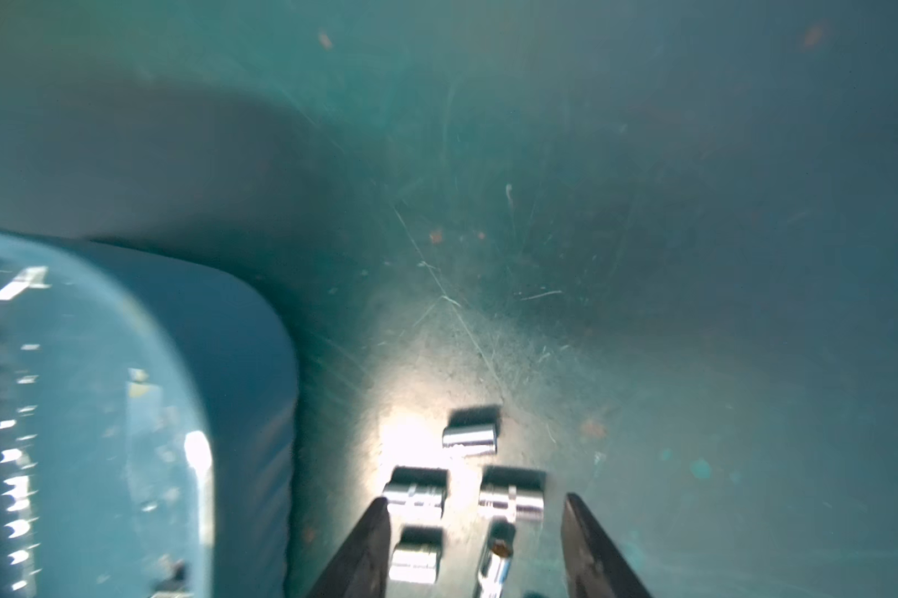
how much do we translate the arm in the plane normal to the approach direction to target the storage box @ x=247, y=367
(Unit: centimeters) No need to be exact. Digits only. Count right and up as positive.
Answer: -7, +2
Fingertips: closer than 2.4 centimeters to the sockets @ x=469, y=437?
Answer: No
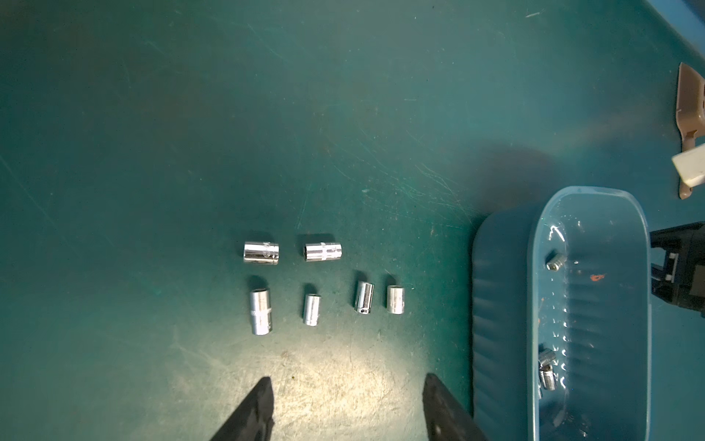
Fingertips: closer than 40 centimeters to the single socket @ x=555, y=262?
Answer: Yes
